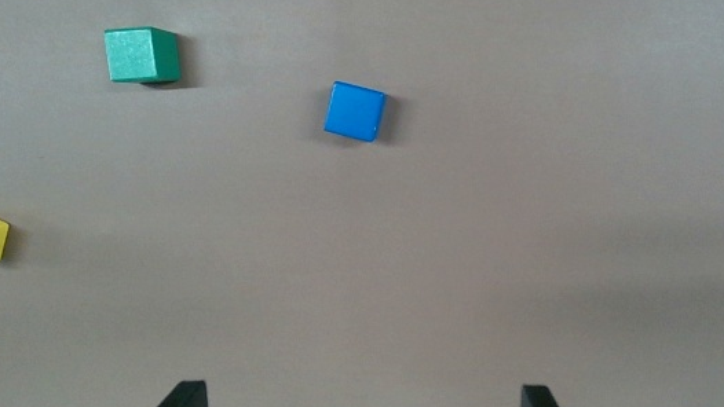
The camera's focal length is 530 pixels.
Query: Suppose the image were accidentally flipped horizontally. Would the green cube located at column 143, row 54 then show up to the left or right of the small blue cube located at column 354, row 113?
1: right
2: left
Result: 1
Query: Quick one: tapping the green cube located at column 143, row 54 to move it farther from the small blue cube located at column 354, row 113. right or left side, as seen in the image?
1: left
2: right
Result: 2
